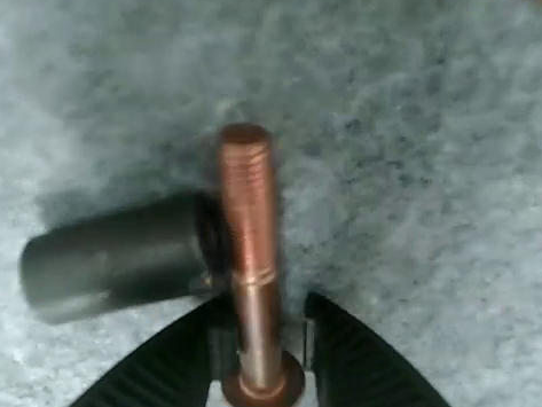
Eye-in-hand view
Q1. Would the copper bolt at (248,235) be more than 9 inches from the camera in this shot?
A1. no

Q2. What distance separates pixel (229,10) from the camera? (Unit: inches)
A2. I'd say 3.1 inches.

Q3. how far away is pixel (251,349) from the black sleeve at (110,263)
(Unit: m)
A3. My estimate is 0.038 metres.

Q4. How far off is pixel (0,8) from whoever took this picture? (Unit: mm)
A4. Depth: 76 millimetres.

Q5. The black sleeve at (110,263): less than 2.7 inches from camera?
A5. no

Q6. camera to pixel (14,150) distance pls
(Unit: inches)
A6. Roughly 3.6 inches from the viewpoint.

